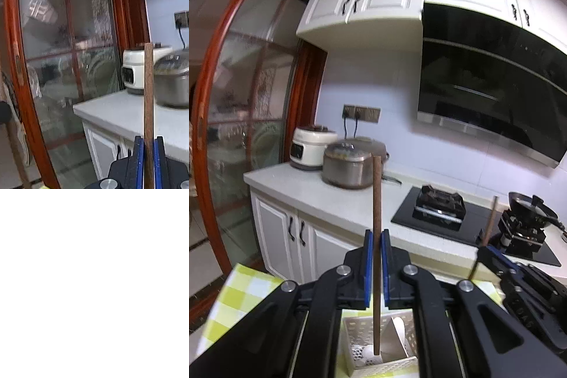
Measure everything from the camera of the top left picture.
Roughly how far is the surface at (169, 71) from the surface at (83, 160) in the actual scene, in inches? 35 in
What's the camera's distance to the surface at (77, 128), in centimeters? 133 cm
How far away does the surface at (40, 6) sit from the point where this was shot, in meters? 1.12 m
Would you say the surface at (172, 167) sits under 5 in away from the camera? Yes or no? yes
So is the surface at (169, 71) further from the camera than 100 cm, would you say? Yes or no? no
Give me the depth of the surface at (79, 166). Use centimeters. 136 cm
